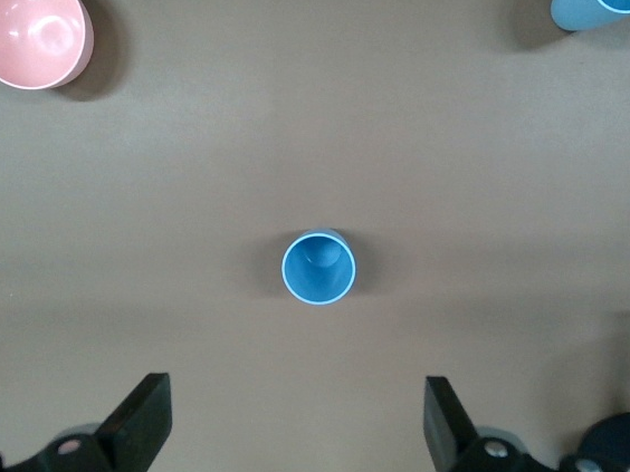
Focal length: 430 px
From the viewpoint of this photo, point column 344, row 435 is 61.7 centimeters away.
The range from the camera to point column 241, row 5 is 51.5 centimeters.
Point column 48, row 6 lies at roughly 52.1 centimeters from the camera.
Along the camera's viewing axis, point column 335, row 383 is 60.2 centimeters out.
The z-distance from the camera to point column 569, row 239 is 54.5 centimeters.
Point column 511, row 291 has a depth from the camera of 56.2 centimeters.
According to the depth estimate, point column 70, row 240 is 58.4 centimeters from the camera.
